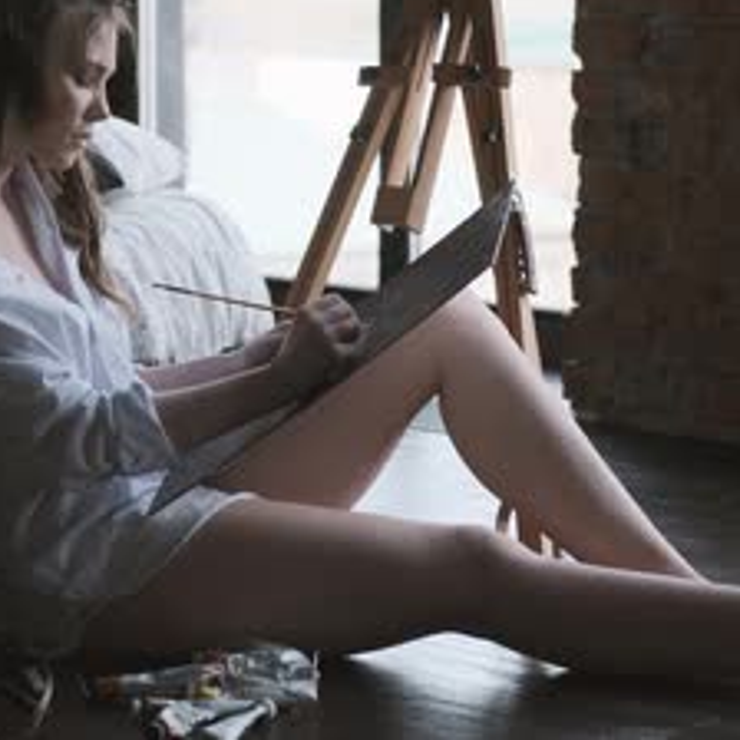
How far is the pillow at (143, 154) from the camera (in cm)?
483.6
